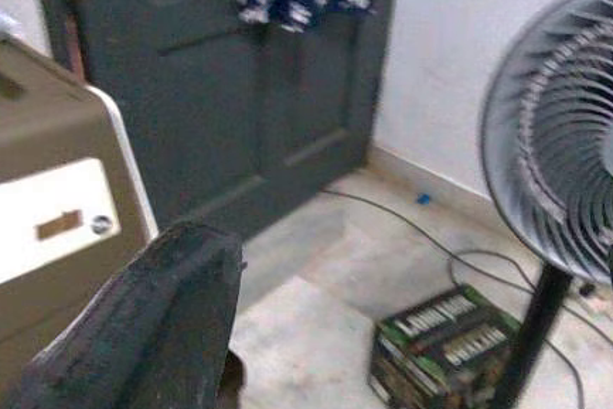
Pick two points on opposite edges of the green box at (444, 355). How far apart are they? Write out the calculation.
Actual size: about 24.5 cm
Opposite edges: (392, 408), (494, 306)
Apparent size = sqrt((494 - 392)^2 + (408 - 306)^2) = 144 px
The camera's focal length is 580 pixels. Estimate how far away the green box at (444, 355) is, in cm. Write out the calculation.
Depth = focal length * actual size / apparent size = 580 * 24.5 / 144 = 98.7 cm
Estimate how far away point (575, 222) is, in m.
0.494
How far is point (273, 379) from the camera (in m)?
1.004
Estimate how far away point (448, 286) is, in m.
1.235
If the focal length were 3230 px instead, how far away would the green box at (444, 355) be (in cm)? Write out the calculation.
Depth = focal length * actual size / apparent size = 3230 * 24.5 / 144 = 549.5 cm
